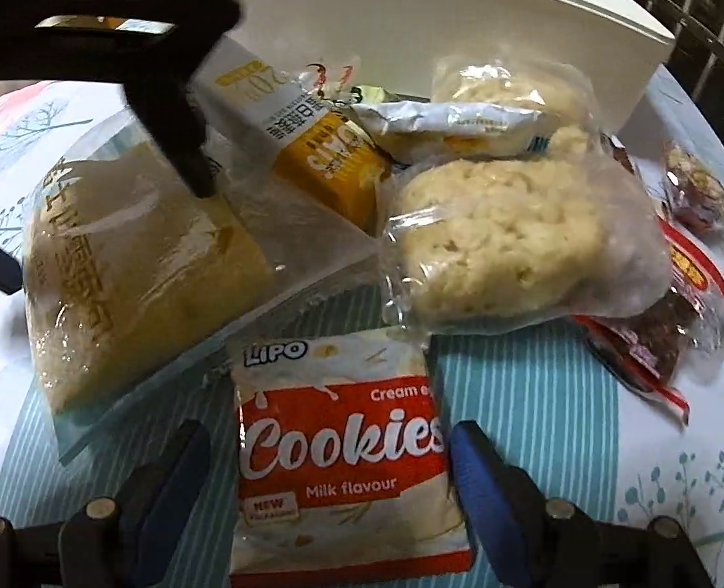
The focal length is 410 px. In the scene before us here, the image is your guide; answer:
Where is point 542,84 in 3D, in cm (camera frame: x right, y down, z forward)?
(9.1, -10.5, 17.0)

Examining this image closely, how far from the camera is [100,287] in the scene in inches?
4.29

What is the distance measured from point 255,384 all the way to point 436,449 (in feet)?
0.18

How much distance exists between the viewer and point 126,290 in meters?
0.11

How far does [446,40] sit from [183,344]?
0.19 metres

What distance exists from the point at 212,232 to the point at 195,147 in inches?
1.13

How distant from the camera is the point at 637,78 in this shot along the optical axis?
0.534ft

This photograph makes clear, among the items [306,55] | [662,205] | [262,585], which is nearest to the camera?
[262,585]

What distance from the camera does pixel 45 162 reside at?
0.21 metres

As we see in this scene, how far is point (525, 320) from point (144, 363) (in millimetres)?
119

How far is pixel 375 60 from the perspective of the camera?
0.20 meters

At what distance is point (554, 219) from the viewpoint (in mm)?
115

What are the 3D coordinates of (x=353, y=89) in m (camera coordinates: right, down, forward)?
(-0.003, -0.109, 0.198)

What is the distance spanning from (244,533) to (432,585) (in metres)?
0.06

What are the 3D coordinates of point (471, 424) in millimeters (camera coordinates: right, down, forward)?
(32, 37, 111)

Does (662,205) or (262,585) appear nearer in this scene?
(262,585)

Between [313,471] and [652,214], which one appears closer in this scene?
[313,471]

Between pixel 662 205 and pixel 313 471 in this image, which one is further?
pixel 662 205

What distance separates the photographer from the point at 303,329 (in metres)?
0.14

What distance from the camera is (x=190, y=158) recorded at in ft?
0.38

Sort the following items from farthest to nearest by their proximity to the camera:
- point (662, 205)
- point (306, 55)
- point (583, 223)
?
point (306, 55) > point (662, 205) > point (583, 223)

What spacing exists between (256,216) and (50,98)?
12.62 inches

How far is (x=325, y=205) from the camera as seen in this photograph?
0.14m
